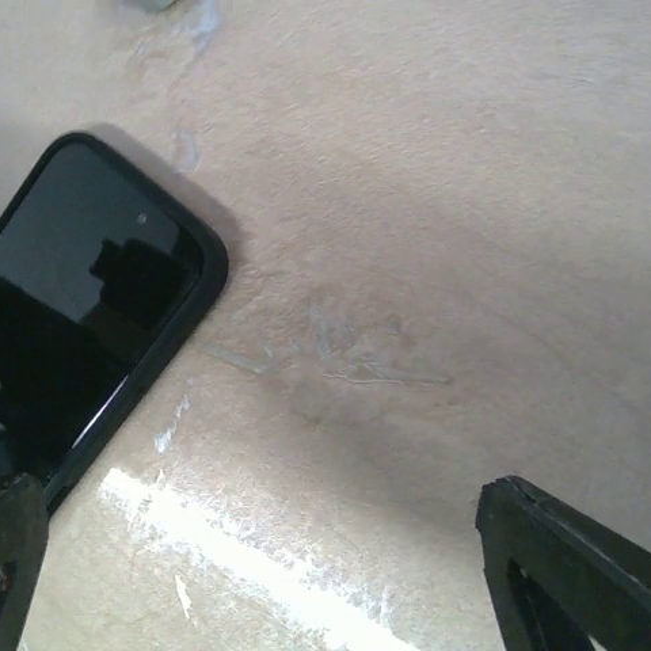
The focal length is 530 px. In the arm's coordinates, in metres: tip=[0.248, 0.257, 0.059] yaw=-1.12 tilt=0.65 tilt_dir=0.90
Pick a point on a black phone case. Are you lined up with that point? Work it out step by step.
Black phone case: pixel (210, 281)
Spot straight below the gripper: (321, 467)
Offset right in the picture ≈ -0.029 m
Offset up in the picture ≈ 0.051 m
Picture right, in the arm's axes = (cos(yaw), sin(yaw)) = (cos(-1.12), sin(-1.12)) = (0.436, -0.900)
Picture up, in the arm's axes = (-sin(yaw), cos(yaw)) = (0.900, 0.436)
Move = offset right * picture right + offset up * picture up = -0.029 * (0.436, -0.900) + 0.051 * (0.900, 0.436) = (0.033, 0.048) m
Target = tip + move = (0.248, 0.257) + (0.033, 0.048) = (0.281, 0.305) m
Distance to move = sqrt(0.033^2 + 0.048^2) = 0.058 m
Lined up (within 0.02 m)? 0.058 >= 0.02, so no
